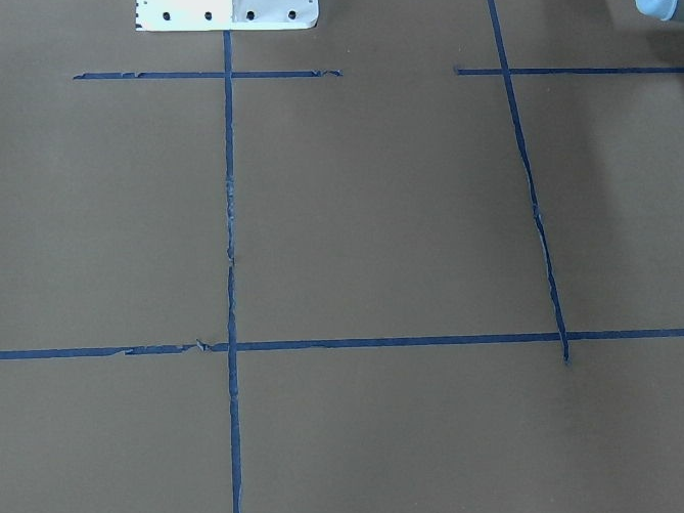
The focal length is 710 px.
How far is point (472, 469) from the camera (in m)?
0.79
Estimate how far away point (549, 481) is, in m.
0.79
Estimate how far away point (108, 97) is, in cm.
97.2
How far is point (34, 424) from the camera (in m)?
0.79
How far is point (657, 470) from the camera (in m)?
0.80
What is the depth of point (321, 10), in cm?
104.4
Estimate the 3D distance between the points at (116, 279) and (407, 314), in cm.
35.9
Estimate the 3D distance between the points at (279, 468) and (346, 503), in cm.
8.1
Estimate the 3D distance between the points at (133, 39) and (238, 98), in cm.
18.5
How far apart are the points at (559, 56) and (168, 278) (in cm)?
65.7
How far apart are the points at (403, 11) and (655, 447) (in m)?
0.69
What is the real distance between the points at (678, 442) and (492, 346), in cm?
23.2
